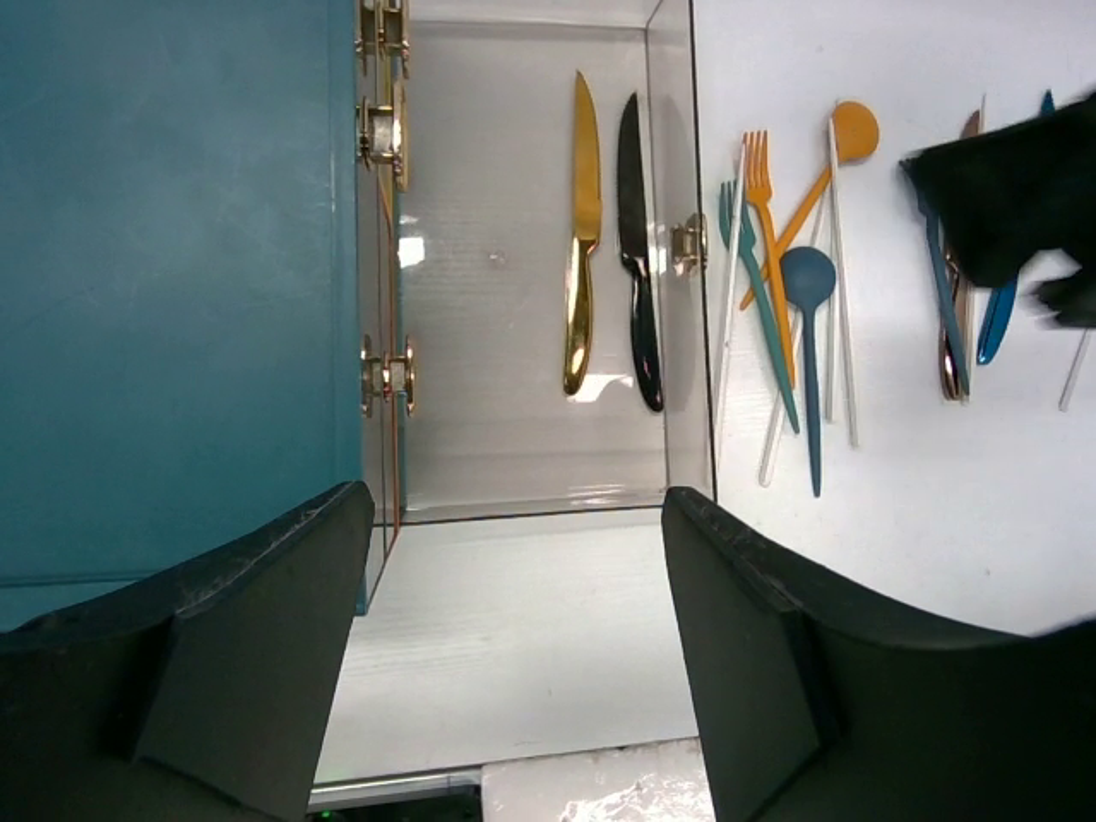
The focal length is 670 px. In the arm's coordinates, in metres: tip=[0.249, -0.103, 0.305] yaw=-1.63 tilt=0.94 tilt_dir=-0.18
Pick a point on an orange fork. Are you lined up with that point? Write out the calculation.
Orange fork: at (756, 144)
Going straight down, the gripper lands at: (458, 466)
Error right in the image ≈ 0.204 m
Error up in the image ≈ 0.226 m
Image right, in the arm's axes = (cos(yaw), sin(yaw)) = (cos(-1.63), sin(-1.63)) = (-0.059, -0.998)
Image up, in the arm's axes = (-sin(yaw), cos(yaw)) = (0.998, -0.059)
Move = error right · image right + error up · image up = 0.204 · (-0.059, -0.998) + 0.226 · (0.998, -0.059) = (0.214, -0.217) m
Target = tip + move = (0.249, -0.103) + (0.214, -0.217) = (0.463, -0.320) m
Distance to move = √(0.214² + (-0.217)²) = 0.305 m
Lined up (within 0.02 m)? 0.305 ≥ 0.02, so no
